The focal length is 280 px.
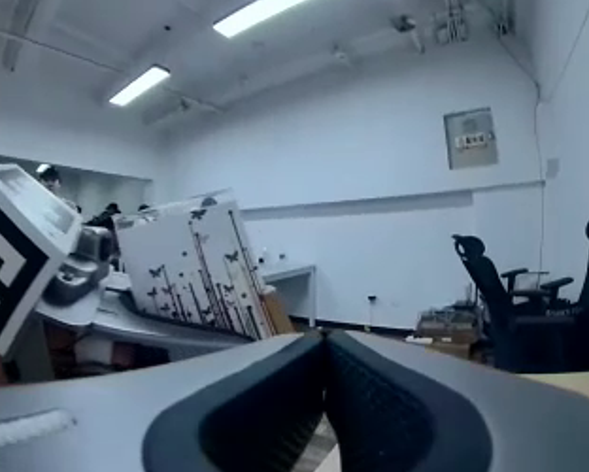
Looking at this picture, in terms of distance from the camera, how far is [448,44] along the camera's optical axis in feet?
7.268

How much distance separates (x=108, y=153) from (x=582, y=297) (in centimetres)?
568.4

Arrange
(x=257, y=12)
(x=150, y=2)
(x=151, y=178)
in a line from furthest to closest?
1. (x=151, y=178)
2. (x=150, y=2)
3. (x=257, y=12)

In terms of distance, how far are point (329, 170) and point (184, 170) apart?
108.50 inches

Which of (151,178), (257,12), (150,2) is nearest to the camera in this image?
(257,12)

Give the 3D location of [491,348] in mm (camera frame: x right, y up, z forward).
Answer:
(1580, -979, 1991)

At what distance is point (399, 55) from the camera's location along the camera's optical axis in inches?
99.32

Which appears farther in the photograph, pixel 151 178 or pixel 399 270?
pixel 151 178

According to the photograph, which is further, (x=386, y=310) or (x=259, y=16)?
(x=386, y=310)

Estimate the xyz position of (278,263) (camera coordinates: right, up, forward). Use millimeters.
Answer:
(-201, -340, 3581)

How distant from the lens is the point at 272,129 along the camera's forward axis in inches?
138.45

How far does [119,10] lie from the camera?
218.7 cm

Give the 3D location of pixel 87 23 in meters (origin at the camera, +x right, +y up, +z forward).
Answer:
(-2.349, 2.186, 2.301)

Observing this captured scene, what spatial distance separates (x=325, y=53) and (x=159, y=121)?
3166mm

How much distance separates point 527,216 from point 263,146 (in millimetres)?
3096

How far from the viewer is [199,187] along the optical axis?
442.1 cm

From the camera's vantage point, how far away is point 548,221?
186.9 cm

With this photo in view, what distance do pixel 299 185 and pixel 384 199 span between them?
3.407ft

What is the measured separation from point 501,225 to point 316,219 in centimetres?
194.6

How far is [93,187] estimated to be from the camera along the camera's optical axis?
15.192 feet

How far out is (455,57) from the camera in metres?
2.194

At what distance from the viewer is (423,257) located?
2.615m

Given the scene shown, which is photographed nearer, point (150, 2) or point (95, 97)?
point (150, 2)
